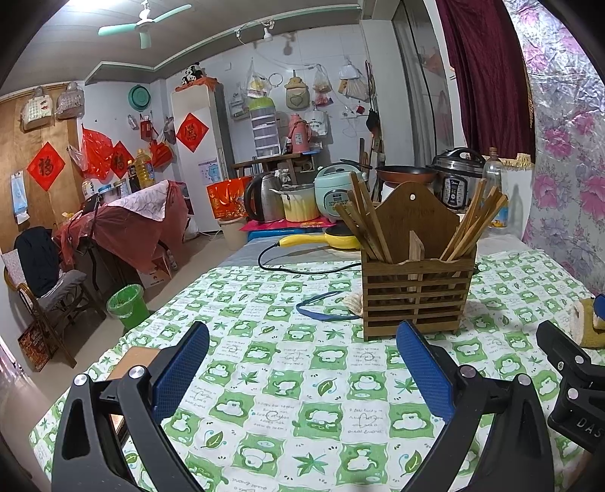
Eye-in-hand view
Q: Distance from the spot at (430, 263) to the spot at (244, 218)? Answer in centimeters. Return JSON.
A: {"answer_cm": 187.4}
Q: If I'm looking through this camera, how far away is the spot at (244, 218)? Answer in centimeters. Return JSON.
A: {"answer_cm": 195.8}
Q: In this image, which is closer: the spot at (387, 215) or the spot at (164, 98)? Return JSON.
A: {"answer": "spot at (387, 215)"}
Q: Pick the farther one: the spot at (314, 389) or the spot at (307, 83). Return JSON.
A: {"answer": "spot at (307, 83)"}
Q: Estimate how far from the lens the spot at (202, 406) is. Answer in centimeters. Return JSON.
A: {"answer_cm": 21.0}
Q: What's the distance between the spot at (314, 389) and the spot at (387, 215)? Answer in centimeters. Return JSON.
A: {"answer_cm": 23.2}
